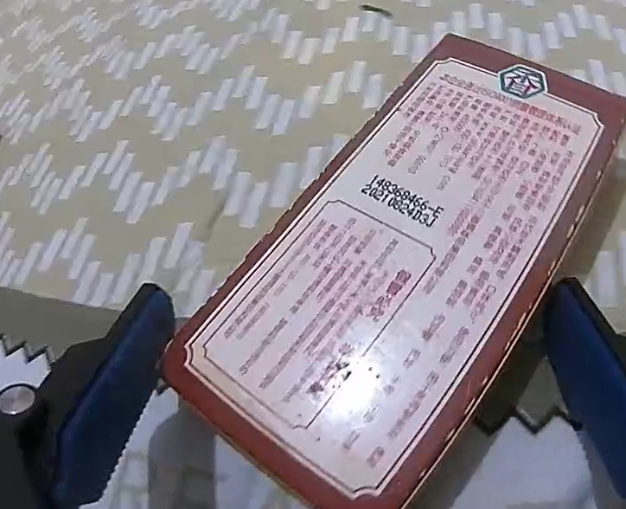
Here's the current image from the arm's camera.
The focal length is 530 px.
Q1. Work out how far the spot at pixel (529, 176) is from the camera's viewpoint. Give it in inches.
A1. The camera is 4.3 inches from the spot at pixel (529, 176).

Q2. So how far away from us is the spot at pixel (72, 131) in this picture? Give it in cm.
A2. The camera is 19.5 centimeters from the spot at pixel (72, 131).

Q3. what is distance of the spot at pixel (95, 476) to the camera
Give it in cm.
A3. That's 7.9 centimeters.

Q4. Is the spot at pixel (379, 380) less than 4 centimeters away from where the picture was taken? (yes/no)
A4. no

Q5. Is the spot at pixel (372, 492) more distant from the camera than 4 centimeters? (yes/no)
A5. yes

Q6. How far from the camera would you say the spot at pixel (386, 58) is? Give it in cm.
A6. 17.4 centimeters from the camera.

